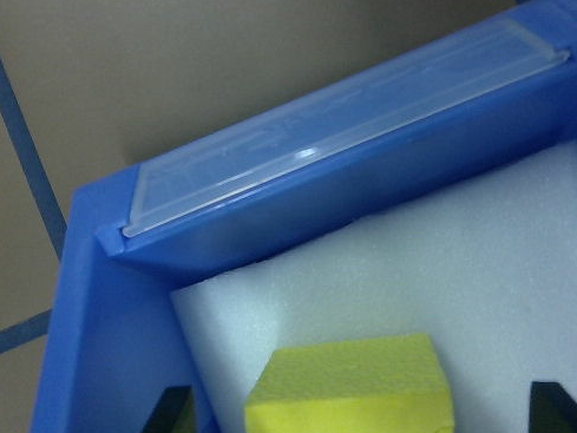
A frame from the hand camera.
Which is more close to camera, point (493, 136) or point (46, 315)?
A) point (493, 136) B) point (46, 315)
A
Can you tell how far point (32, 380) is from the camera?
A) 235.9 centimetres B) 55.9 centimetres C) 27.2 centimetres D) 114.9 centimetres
C
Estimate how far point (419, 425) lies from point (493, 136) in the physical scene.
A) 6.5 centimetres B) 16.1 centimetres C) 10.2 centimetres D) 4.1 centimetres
C
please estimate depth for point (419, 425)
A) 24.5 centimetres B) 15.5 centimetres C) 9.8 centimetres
B
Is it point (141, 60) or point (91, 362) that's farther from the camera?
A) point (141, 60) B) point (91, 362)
A
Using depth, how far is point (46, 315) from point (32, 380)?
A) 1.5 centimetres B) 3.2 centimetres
B
